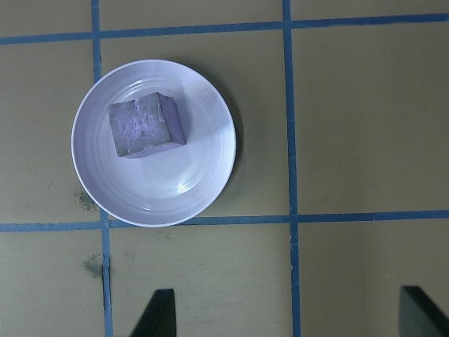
> Estimate the width of the plate at (163, 188): is it below 40 cm?
A: Yes B: No
A: Yes
> I need the image direction: is the purple block at (145, 123) up or down from the plate at (163, 188) in this shot?
A: down B: up
B: up
> Would the purple block at (145, 123) need to be nudged right or left to be horizontally centred in the image?
A: left B: right
B: right
